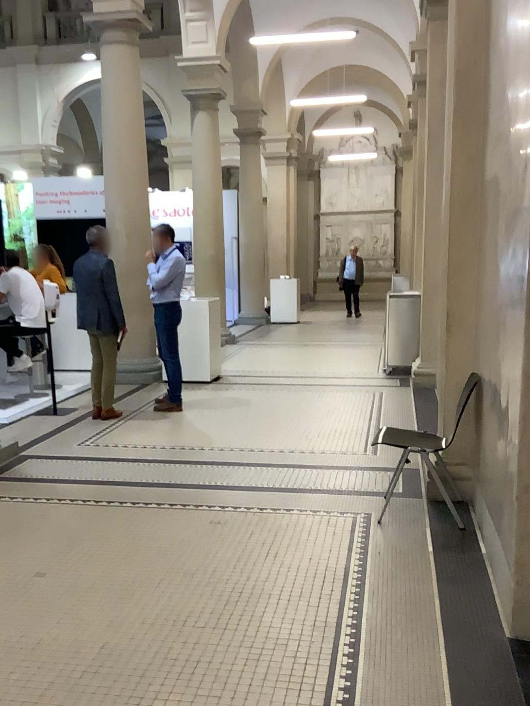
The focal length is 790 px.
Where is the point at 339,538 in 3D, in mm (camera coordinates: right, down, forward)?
(398, 990, 4172)

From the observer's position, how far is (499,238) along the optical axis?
4176mm

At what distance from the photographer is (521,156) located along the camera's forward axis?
155 inches

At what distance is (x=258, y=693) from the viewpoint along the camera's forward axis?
2.66 m

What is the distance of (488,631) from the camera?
308 cm

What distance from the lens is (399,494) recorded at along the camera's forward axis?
4.91m

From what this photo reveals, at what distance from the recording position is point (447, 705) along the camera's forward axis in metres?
2.58

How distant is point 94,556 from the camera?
392cm

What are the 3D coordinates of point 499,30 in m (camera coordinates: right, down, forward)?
(1.08, -1.49, 3.78)

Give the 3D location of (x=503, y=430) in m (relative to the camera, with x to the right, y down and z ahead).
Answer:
(1.23, 0.40, 4.09)

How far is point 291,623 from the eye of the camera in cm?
319

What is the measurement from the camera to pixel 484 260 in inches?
171

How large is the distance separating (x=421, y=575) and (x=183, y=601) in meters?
1.12
